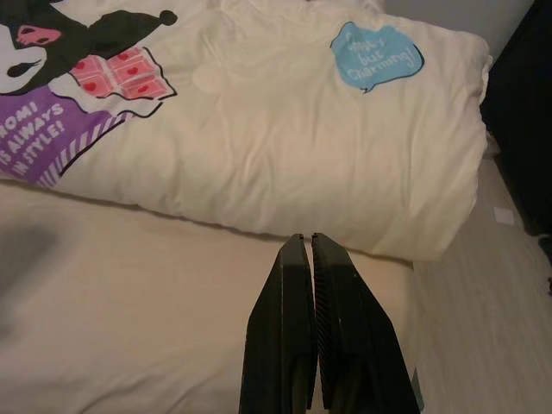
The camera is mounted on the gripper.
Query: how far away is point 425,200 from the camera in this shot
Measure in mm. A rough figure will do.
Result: Approx. 257 millimetres
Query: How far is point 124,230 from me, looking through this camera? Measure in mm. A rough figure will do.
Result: Approx. 319 millimetres
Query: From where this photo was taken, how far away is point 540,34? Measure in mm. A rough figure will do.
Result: Approx. 807 millimetres
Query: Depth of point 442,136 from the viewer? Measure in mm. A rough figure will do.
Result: Approx. 258 millimetres
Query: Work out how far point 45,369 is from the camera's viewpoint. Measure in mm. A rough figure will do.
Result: Approx. 259 millimetres
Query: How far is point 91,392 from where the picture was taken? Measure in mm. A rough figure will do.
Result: Approx. 257 millimetres
